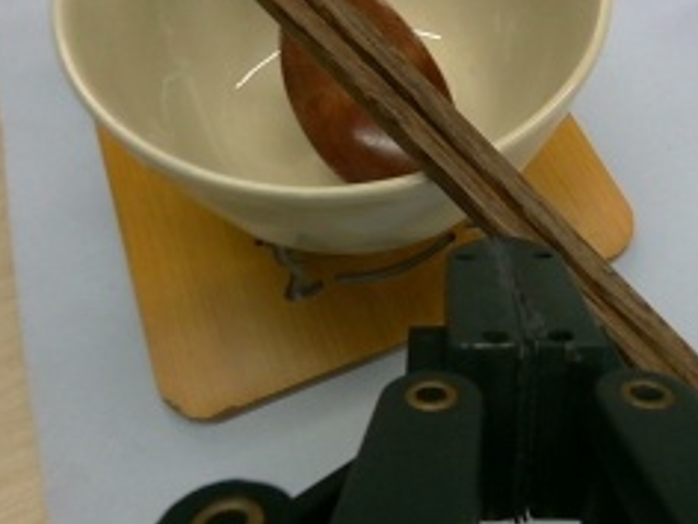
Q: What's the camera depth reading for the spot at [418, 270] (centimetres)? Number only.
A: 18.1
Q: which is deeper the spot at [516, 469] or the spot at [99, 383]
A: spot at [99, 383]
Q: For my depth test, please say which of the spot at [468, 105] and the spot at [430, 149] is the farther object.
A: spot at [468, 105]
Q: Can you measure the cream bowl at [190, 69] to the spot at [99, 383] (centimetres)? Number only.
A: 8.8
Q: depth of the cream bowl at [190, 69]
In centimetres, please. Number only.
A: 18.3
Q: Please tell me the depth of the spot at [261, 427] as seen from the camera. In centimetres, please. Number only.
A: 17.1
